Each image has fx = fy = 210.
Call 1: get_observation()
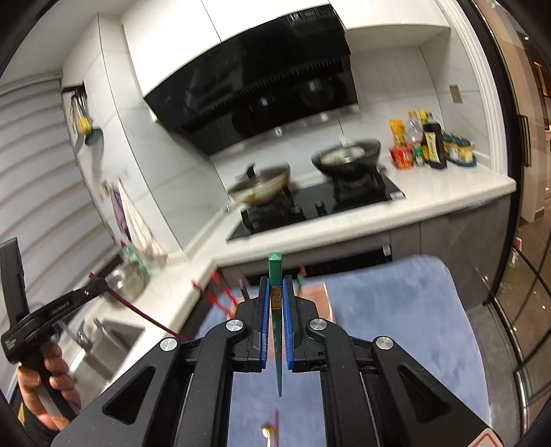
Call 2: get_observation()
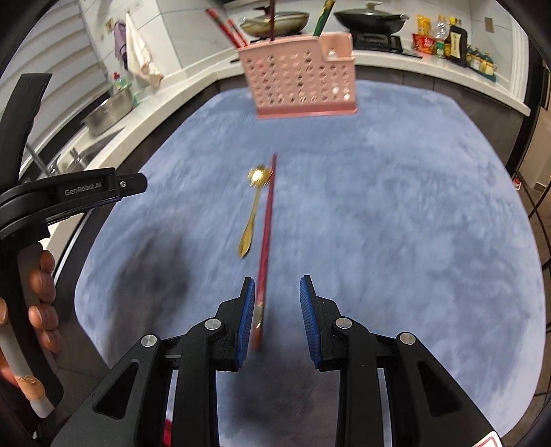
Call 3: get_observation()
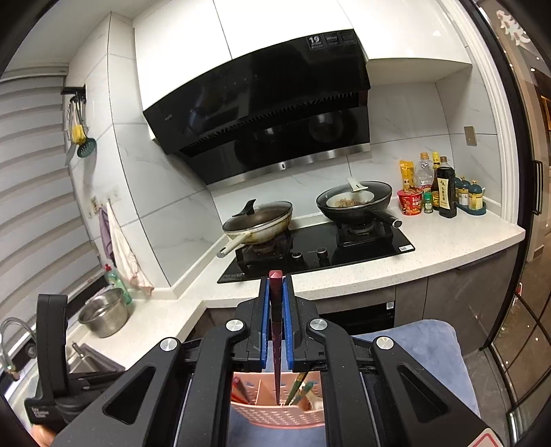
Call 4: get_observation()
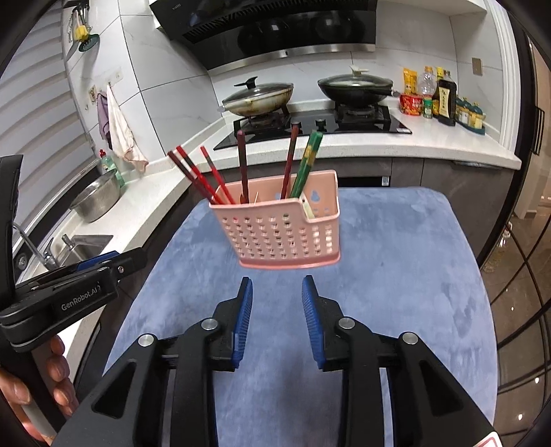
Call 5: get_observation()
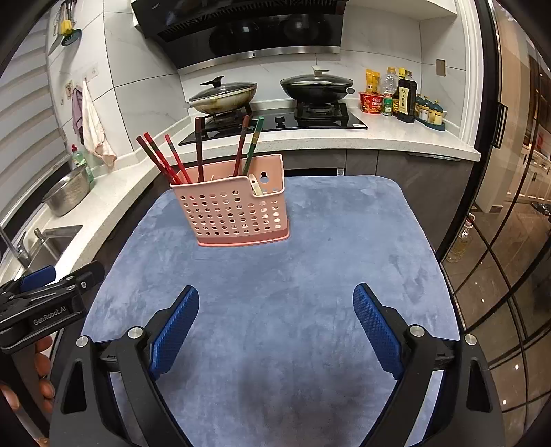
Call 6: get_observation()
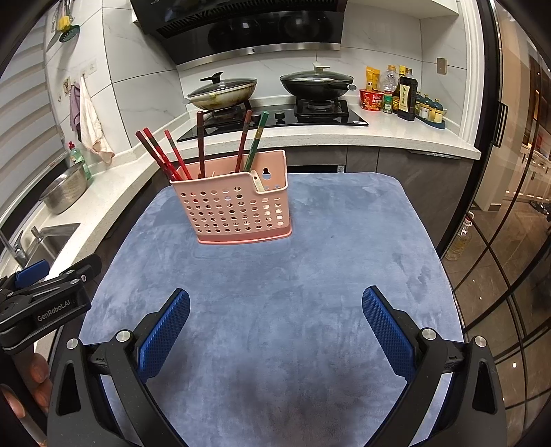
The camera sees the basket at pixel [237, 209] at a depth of 33.9 centimetres.
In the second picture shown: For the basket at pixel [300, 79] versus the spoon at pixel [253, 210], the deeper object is the basket.
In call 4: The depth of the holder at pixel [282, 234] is 31.4 centimetres.
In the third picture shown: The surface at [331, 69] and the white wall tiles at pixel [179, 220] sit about 87.8 centimetres from each other.
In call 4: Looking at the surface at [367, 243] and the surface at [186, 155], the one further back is the surface at [367, 243].
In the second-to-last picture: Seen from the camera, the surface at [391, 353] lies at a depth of 6.2 centimetres.
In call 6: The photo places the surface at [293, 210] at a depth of 44.3 centimetres.
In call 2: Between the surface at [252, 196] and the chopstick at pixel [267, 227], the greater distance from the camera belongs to the surface at [252, 196].
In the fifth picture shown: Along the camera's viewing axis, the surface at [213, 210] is 34.5 centimetres out.
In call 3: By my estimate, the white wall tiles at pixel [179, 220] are 90.5 centimetres from the camera.
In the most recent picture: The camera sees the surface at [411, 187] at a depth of 73.8 centimetres.
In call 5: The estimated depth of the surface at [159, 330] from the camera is 6.9 centimetres.
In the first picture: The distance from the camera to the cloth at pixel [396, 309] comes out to 39.2 centimetres.
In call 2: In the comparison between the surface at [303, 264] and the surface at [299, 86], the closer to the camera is the surface at [303, 264].
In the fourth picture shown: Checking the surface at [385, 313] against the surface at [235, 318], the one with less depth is the surface at [235, 318].
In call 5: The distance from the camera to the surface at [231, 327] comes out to 28.4 centimetres.
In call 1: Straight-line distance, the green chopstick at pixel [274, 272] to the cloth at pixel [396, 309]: 40.9 centimetres.
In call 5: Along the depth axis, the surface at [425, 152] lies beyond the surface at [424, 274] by 30.8 centimetres.
